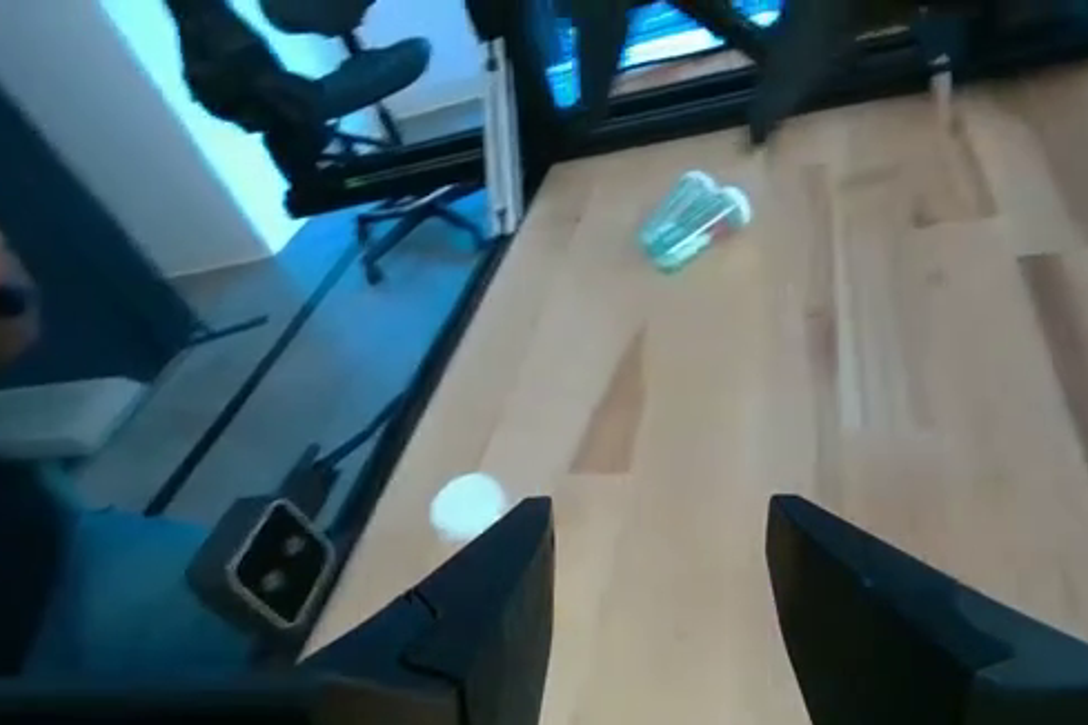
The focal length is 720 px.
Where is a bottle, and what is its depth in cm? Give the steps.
Location: (715, 214)
Edges: (653, 257), (744, 194)
Size in the image = √((744 - 653)² + (257 - 194)²) = 111 px
Real size ≈ 6.7 cm
Depth = focal length × real size / size in the image = 720 × 6.7 / 111 = 43.5 cm
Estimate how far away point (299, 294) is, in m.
2.574
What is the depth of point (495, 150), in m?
0.559
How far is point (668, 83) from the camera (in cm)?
62.7
